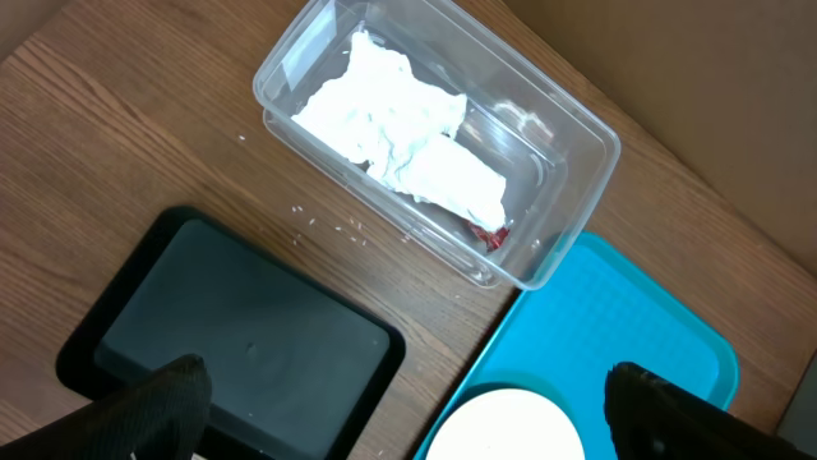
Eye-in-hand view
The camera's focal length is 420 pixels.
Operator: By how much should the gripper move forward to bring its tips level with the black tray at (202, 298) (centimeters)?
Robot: 27.0 centimeters
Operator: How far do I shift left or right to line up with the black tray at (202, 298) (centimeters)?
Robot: left 20.9 centimeters
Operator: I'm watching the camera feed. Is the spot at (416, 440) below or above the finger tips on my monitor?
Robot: below
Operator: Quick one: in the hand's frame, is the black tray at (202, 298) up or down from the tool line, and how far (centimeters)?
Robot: down 17.0 centimeters
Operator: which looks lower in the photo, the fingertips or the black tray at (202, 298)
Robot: the fingertips
